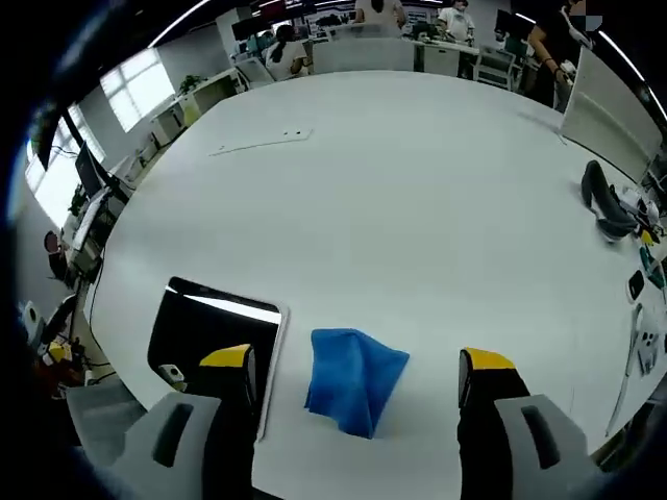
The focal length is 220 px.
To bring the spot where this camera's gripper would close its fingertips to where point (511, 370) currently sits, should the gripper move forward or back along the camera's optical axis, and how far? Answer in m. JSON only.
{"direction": "back", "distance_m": 0.061}

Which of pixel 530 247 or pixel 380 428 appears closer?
pixel 380 428

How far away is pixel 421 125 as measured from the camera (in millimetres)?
390

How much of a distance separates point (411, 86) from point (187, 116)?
4.063 meters

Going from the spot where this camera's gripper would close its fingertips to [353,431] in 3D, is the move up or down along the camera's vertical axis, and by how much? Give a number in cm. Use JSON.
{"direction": "down", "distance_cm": 9.7}

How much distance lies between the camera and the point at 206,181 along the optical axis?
1.271 feet

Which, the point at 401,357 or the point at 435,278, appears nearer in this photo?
the point at 401,357

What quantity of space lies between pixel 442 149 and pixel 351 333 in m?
0.350

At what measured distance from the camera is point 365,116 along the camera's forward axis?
429 millimetres

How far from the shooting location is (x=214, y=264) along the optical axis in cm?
27.5

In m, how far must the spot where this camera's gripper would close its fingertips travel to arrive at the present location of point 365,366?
0.065

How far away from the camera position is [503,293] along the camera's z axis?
205 mm

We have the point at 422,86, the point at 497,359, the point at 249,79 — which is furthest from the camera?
the point at 249,79

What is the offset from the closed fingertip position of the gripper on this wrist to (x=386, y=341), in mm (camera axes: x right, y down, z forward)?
(29, 31, 74)

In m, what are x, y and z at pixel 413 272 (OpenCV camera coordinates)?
(0.075, 0.021, 0.235)

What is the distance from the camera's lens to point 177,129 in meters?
3.022

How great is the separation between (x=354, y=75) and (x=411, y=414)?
0.976 meters

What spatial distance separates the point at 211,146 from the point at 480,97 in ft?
2.871

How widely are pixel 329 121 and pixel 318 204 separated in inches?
10.49

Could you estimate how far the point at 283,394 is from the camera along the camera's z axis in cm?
18.3

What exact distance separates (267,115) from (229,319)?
22.61 inches

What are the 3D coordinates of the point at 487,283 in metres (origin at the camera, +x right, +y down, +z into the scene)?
(0.165, 0.035, 0.215)

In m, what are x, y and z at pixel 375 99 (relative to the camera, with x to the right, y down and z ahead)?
(0.082, -0.418, 0.482)

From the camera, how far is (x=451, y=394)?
164mm

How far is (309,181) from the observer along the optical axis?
330 mm

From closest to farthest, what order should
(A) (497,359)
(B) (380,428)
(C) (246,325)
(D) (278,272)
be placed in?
(A) (497,359)
(B) (380,428)
(C) (246,325)
(D) (278,272)
